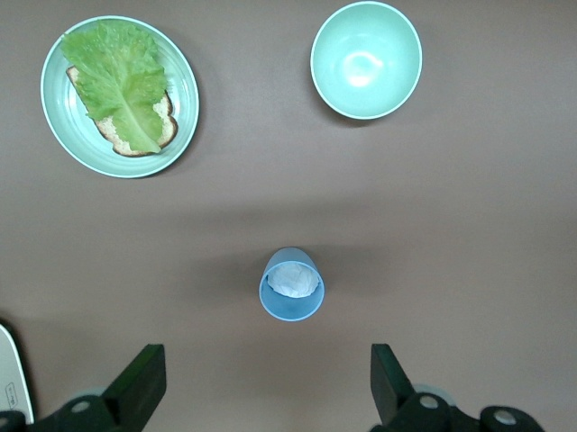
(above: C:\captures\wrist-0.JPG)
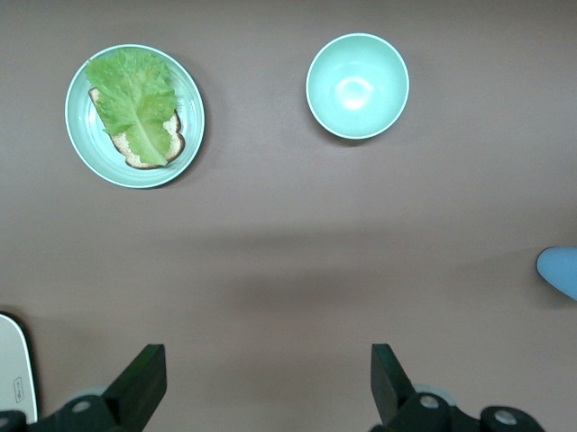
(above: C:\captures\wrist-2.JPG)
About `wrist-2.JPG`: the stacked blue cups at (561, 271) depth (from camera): 19 inches
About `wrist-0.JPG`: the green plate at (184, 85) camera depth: 18 inches
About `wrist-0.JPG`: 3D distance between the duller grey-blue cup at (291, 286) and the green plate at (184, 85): 12 inches
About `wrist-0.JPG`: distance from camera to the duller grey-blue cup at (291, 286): 19 inches
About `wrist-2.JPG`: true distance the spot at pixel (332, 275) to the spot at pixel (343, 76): 12 inches
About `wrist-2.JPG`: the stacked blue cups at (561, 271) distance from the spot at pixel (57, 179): 30 inches
